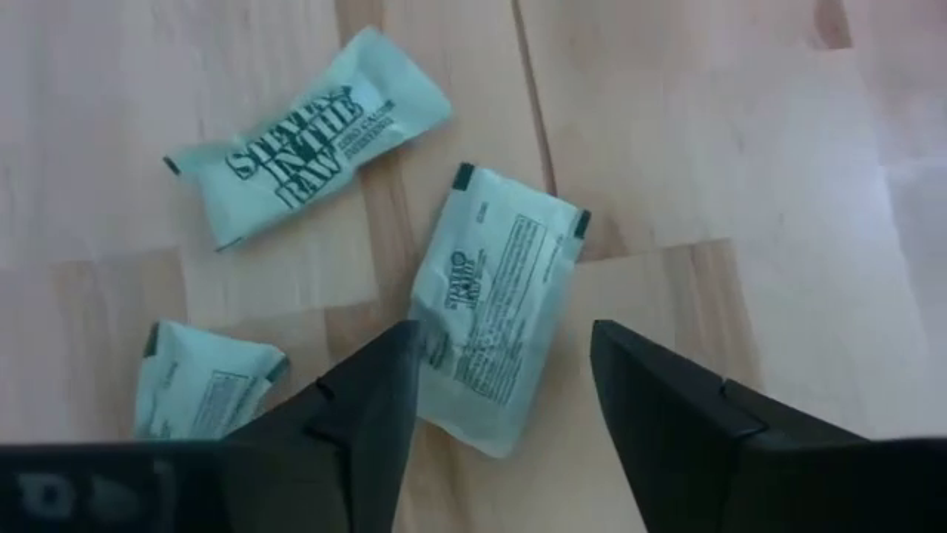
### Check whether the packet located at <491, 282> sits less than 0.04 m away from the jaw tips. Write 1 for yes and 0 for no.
1

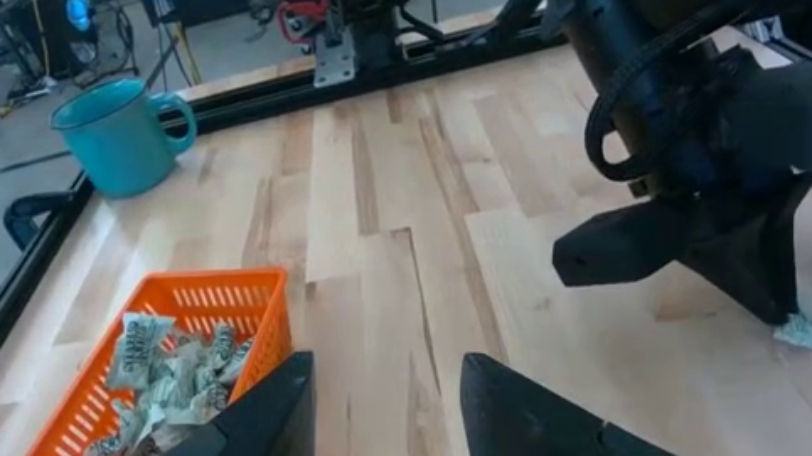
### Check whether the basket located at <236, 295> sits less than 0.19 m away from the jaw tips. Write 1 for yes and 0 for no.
0

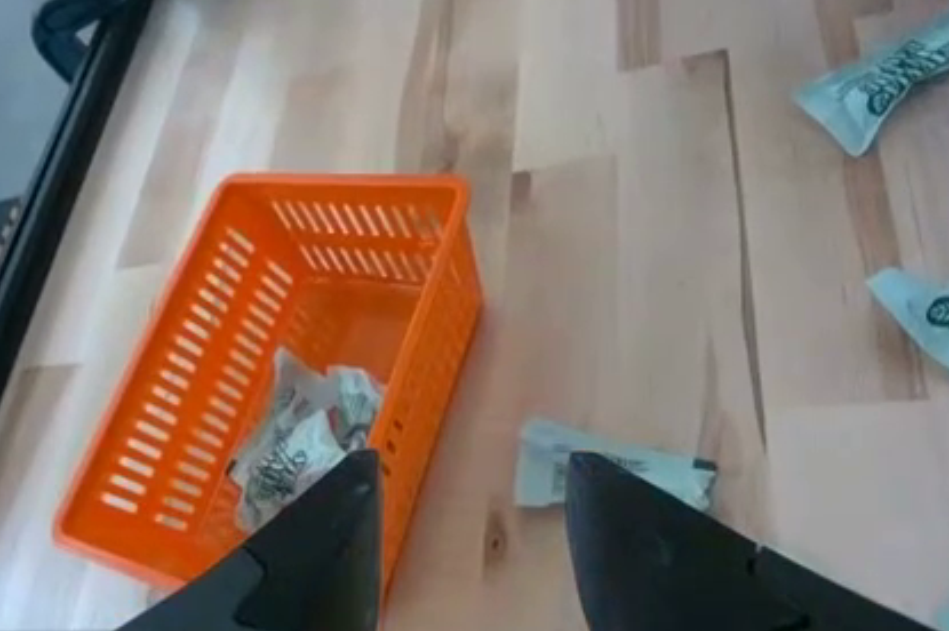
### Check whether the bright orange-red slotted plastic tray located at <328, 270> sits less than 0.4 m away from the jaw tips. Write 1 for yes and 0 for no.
1

